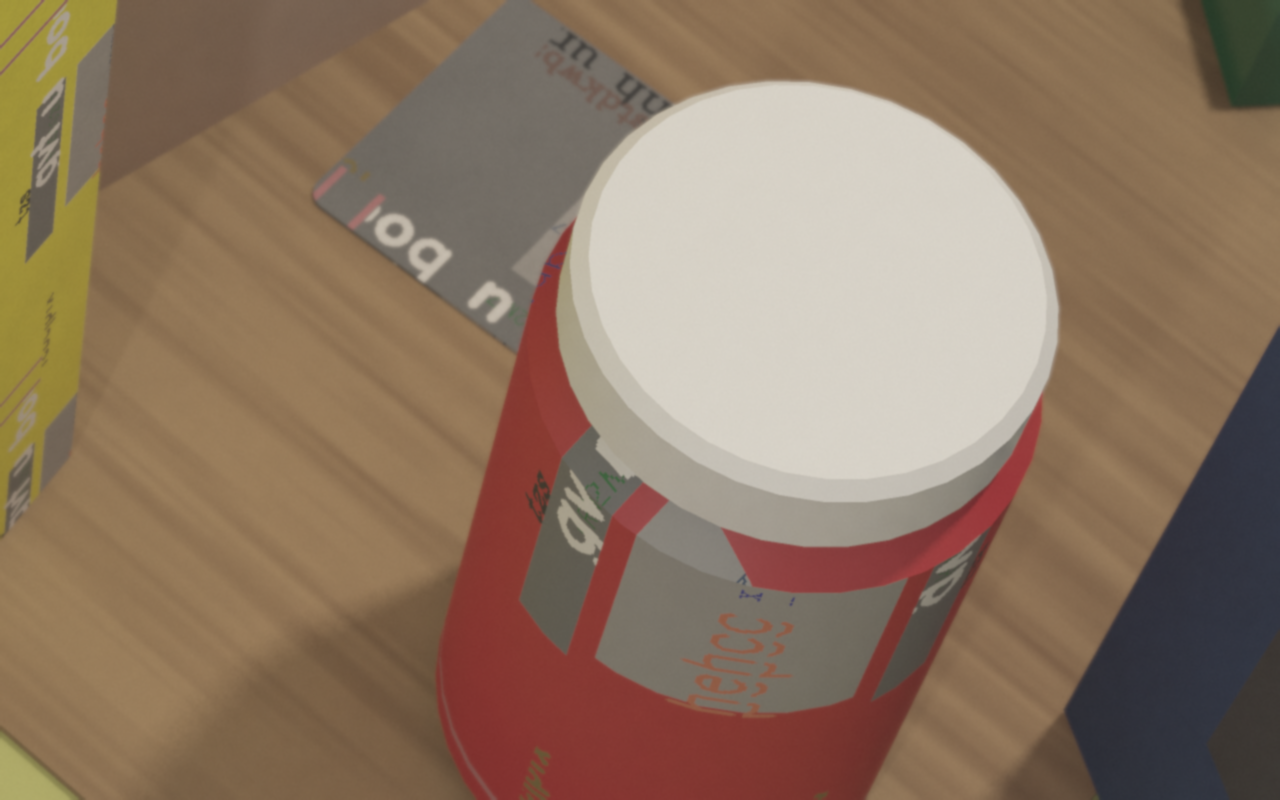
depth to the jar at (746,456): 49.1 cm
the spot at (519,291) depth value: 63.8 cm
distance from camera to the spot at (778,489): 49.2 cm
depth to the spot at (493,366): 63.2 cm
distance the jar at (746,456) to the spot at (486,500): 6.8 cm
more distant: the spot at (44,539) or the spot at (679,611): the spot at (44,539)
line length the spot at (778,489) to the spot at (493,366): 14.6 cm
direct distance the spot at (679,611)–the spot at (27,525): 13.0 cm
